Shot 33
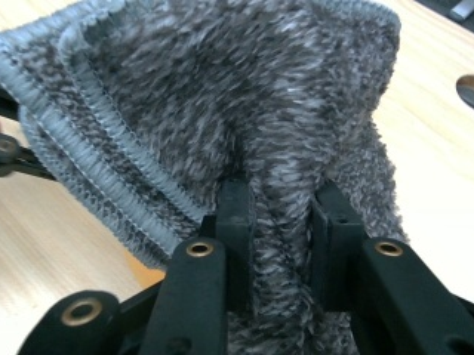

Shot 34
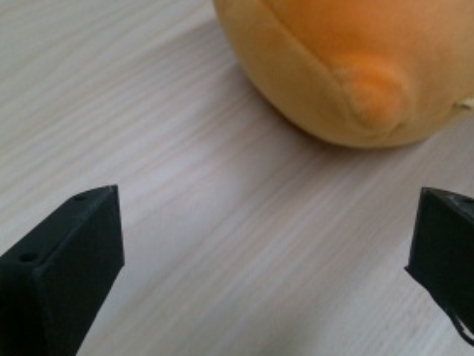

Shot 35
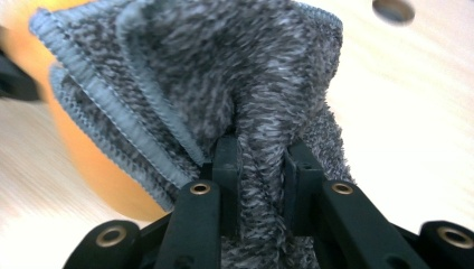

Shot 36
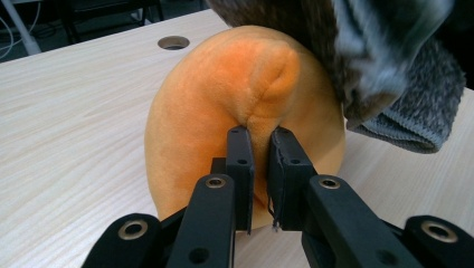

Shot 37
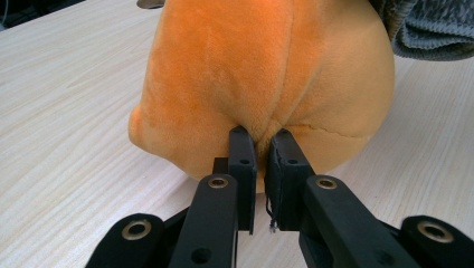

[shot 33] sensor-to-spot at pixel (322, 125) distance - 8.7 centimeters
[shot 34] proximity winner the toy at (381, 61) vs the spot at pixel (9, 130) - the toy at (381, 61)
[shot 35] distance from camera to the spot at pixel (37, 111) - 20.4 centimeters
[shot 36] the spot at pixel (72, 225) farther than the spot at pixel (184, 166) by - 5.9 centimeters
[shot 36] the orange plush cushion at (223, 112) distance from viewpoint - 10.8 centimeters
